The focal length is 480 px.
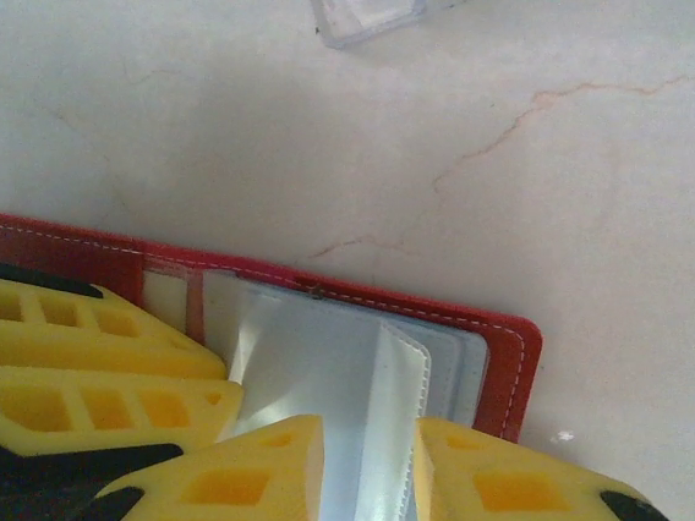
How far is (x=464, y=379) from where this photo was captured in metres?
0.11

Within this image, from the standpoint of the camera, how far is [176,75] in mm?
119

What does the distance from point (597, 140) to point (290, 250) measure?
75 millimetres

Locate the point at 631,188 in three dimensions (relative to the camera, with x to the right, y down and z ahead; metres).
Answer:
(0.062, -0.016, 0.102)

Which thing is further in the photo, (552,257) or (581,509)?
(552,257)

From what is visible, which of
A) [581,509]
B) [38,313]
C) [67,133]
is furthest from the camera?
[67,133]

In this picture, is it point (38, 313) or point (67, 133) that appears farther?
point (67, 133)

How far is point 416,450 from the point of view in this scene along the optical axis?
0.09 metres

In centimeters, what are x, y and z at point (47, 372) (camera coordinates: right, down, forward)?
(-5.3, 2.0, 8.5)

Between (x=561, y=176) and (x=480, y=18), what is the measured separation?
3.8cm

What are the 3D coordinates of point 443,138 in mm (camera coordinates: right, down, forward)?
(22, -28, 108)

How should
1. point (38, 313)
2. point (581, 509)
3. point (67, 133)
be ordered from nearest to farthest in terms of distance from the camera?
point (581, 509) → point (38, 313) → point (67, 133)

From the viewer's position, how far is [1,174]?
135mm

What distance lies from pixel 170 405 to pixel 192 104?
7.1 centimetres

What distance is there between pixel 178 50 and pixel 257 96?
0.02 metres

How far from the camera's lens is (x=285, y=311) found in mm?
118

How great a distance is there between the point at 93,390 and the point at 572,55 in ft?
0.38

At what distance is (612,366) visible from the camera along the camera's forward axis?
10.9 centimetres

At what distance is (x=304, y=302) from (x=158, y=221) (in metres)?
0.05

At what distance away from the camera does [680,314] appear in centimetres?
10.4

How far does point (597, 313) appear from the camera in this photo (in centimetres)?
10.8

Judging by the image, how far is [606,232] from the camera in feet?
0.34
